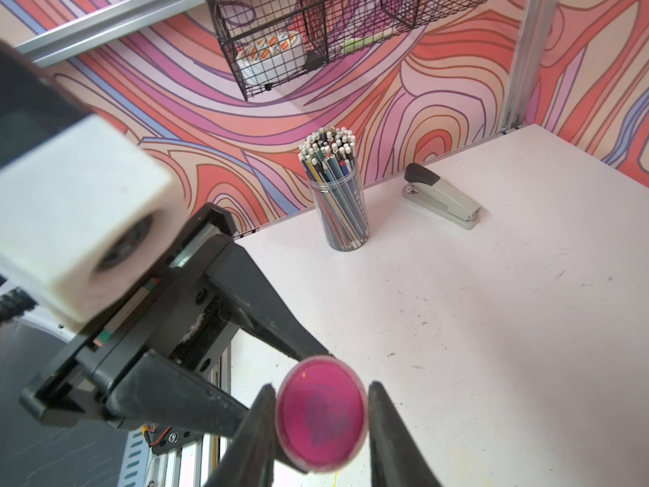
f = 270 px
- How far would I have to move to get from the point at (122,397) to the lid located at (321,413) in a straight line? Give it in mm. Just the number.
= 70
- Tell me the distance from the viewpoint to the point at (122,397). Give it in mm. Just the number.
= 96
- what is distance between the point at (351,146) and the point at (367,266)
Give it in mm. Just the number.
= 190
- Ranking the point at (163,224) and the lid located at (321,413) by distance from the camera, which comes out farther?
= lid located at (321,413)
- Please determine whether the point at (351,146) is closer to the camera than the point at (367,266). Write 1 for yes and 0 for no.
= 1
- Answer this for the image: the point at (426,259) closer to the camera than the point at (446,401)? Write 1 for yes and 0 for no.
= 0
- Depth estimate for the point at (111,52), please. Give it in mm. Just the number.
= 420
